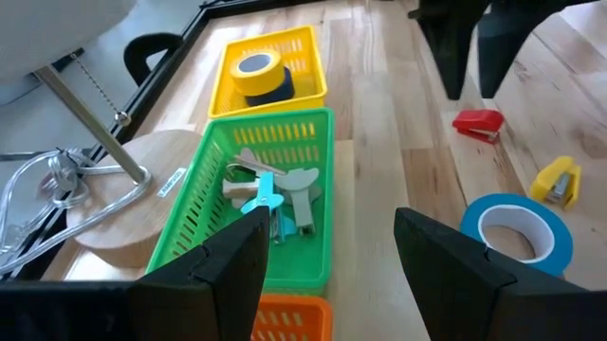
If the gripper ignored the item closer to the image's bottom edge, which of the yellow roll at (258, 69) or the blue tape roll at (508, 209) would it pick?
The yellow roll.
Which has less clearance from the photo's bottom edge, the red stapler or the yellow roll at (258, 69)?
The red stapler.
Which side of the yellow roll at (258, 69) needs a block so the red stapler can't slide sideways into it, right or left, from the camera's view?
Right.
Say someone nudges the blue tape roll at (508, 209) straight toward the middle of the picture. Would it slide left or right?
Left.
